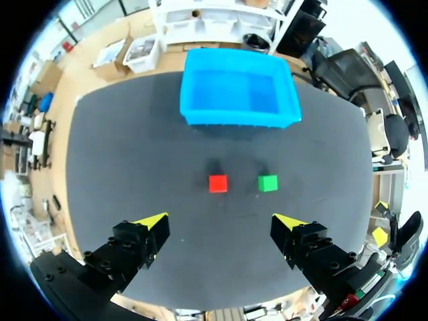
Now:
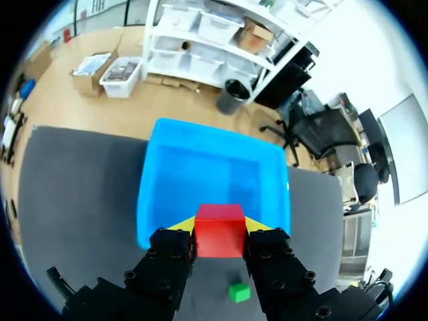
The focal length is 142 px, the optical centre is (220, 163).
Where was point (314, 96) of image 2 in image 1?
[335, 44]
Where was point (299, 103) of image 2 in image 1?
[318, 48]
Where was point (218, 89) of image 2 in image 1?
[238, 45]
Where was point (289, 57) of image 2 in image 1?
[296, 7]
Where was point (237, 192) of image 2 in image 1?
[257, 96]
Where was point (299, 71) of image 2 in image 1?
[313, 20]
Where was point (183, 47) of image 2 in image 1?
[194, 15]
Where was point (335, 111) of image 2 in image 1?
[352, 51]
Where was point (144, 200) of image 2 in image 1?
[187, 89]
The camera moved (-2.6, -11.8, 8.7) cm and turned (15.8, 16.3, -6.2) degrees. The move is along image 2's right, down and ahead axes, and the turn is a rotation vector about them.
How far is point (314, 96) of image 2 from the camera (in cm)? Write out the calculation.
Same point in image 1: (335, 44)
Lens distortion: too large to triangulate
Estimated depth ≈ 143.4 cm
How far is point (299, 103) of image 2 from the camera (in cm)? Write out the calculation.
Same point in image 1: (318, 48)
Lens distortion: too large to triangulate
Estimated depth ≈ 100.9 cm
